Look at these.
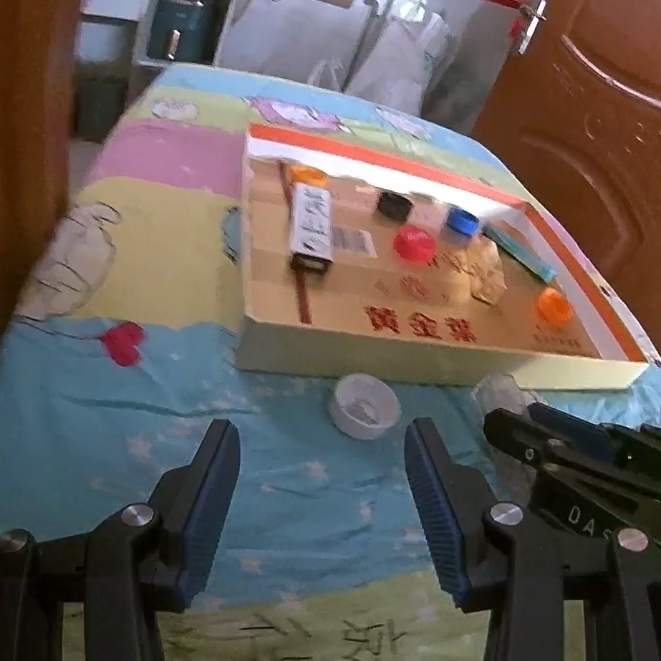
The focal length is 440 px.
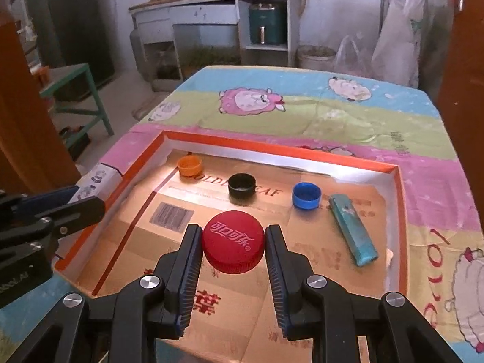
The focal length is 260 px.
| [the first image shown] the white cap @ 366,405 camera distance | 19.0 centimetres |
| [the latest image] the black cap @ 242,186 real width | 3.0 centimetres |
